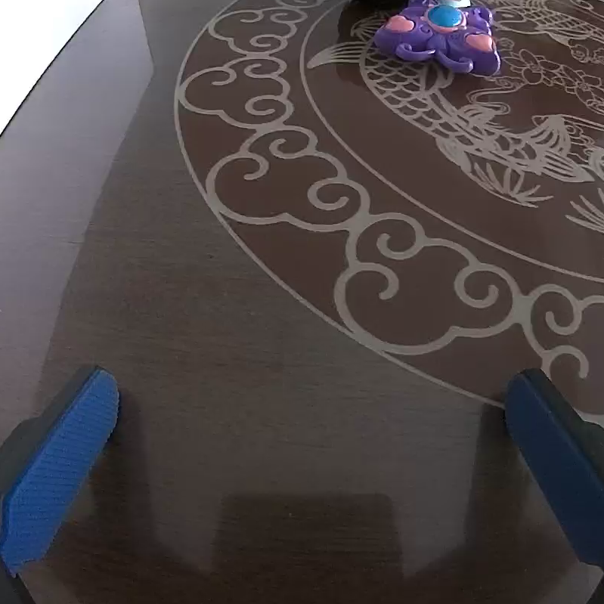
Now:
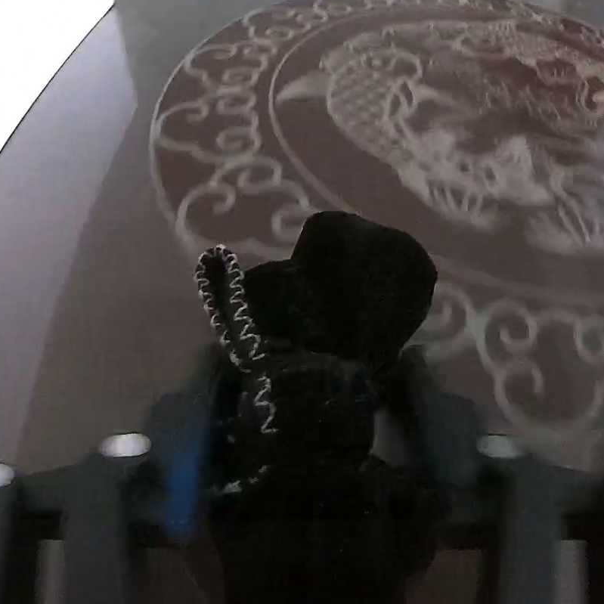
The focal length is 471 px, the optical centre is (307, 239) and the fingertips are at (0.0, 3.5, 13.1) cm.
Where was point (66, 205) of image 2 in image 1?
[83, 171]
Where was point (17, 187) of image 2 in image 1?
[31, 151]
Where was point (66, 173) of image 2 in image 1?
[83, 138]
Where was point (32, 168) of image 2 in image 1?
[48, 131]
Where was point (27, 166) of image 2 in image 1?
[42, 130]
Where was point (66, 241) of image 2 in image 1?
[84, 208]
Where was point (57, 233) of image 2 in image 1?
[74, 199]
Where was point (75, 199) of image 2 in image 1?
[92, 165]
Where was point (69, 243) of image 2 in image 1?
[86, 210]
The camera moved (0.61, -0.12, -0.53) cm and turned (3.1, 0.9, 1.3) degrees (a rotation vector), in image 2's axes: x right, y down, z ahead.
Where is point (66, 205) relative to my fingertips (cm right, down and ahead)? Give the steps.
Same point in image 1: (83, 171)
Lens distortion: too large to triangulate
Depth ~ 14.8 cm
Right of the camera ~ -8.4 cm
Down from the camera ~ -1.2 cm
Offset = (right, down, depth) - fingertips = (-8.4, -1.2, 14.8) - (0.0, 3.5, 13.1) = (-8.4, -4.7, 1.7) cm
Between the fingers? no
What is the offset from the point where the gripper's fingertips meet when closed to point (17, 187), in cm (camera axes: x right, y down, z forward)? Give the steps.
Same point in image 1: (31, 151)
Lens distortion: too large to triangulate
Depth ~ 15.7 cm
Right of the camera ~ -11.3 cm
Down from the camera ~ -2.0 cm
Offset = (right, down, depth) - fingertips = (-11.3, -2.0, 15.7) - (0.0, 3.5, 13.1) = (-11.3, -5.5, 2.6) cm
Between the fingers? no
